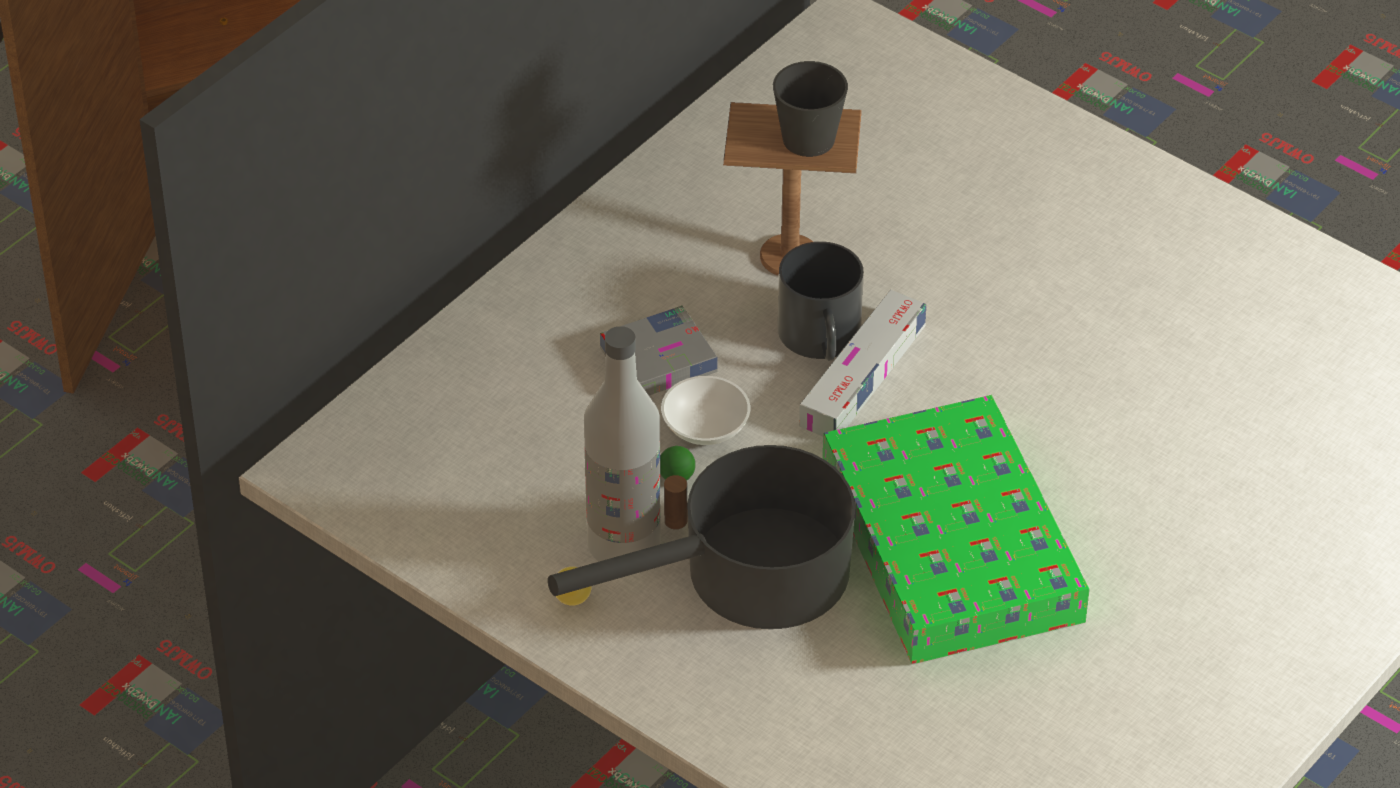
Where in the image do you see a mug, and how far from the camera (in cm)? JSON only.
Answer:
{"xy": [819, 299], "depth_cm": 410.0}

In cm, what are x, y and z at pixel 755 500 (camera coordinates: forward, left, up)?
(399.7, -5.8, -11.1)

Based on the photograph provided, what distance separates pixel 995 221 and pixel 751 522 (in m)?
0.54

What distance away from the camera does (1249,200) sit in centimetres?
433.7

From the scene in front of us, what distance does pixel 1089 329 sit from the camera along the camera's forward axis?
4.20m

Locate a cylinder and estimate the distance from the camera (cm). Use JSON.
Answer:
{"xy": [675, 502], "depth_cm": 396.1}

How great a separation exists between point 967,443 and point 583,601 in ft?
1.44

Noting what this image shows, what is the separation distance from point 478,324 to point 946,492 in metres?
0.58

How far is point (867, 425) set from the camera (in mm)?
4020

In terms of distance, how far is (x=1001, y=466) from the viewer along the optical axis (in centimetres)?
398.0

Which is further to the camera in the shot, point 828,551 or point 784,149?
point 784,149

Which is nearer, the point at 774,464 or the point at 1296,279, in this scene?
the point at 774,464

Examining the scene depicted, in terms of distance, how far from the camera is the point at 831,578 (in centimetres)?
387.9

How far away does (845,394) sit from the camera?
13.376 feet

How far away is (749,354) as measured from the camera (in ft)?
13.67

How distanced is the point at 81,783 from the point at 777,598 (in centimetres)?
122.8

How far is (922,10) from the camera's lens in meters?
5.73

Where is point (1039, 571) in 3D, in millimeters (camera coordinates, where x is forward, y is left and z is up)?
(3881, -343, -179)

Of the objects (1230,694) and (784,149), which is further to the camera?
(784,149)
